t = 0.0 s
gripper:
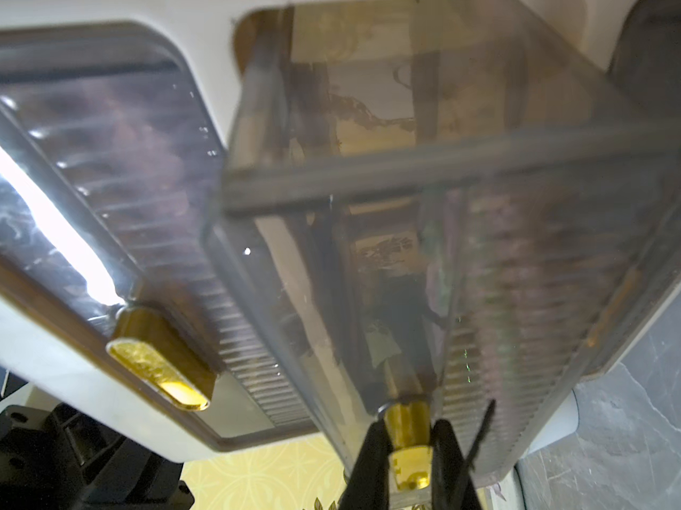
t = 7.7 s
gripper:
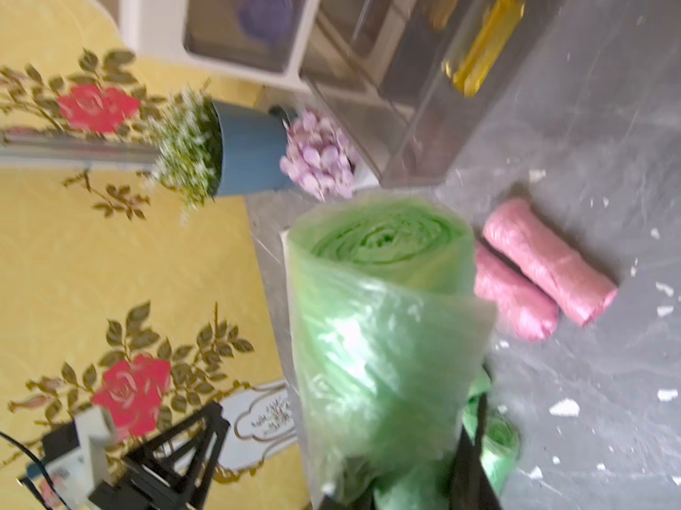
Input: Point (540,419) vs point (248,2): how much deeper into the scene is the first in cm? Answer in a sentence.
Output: The depth gap between point (248,2) and the farther point (540,419) is 5.7 cm.
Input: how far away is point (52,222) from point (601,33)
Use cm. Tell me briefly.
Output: Point (601,33) and point (52,222) sit about 84.4 cm from each other.
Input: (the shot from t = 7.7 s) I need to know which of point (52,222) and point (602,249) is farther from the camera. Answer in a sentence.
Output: Between point (52,222) and point (602,249), the greater distance from the camera belongs to point (52,222).
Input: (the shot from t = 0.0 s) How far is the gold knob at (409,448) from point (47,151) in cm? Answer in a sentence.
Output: The vector from the gold knob at (409,448) to point (47,151) has a length of 9.7 cm.
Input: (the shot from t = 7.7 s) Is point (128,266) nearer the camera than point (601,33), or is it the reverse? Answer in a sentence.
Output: Of the two, point (128,266) and point (601,33), the one nearest the camera is point (601,33).
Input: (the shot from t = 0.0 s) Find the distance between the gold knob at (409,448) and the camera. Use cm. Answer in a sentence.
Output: The image puts the gold knob at (409,448) at a depth of 9.0 cm.
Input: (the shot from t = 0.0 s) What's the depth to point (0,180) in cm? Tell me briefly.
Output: The distance from the camera to point (0,180) is 8.5 cm.
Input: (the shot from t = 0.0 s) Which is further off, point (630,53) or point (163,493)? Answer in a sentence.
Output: Of point (630,53) and point (163,493), the more distant from the viewpoint is point (163,493).
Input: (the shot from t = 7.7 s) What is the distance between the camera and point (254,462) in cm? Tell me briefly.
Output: In camera coordinates, point (254,462) has a depth of 74.8 cm.
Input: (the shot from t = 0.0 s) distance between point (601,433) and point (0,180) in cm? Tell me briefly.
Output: The distance of point (601,433) from point (0,180) is about 30.7 cm.
